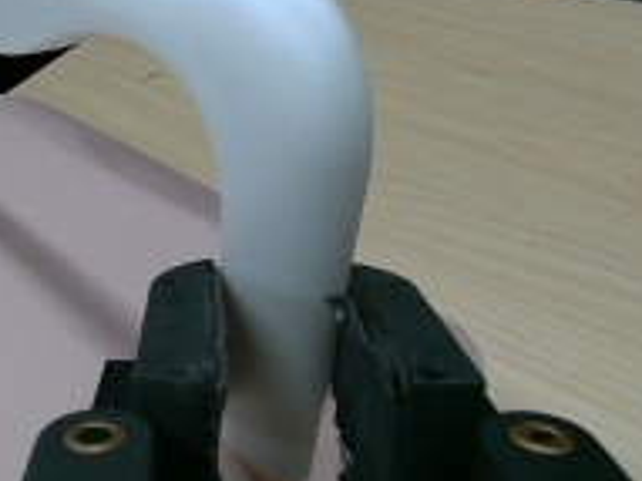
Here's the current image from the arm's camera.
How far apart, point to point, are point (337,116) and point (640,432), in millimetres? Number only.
280
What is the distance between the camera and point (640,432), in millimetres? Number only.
316
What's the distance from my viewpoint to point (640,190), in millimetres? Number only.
414
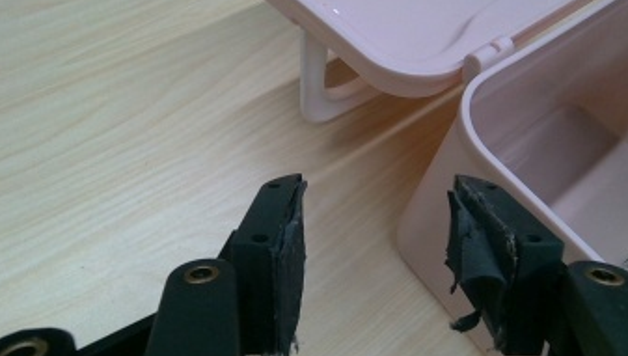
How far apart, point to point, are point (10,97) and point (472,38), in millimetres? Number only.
293
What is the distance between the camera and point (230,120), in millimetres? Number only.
286
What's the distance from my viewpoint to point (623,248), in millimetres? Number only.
251
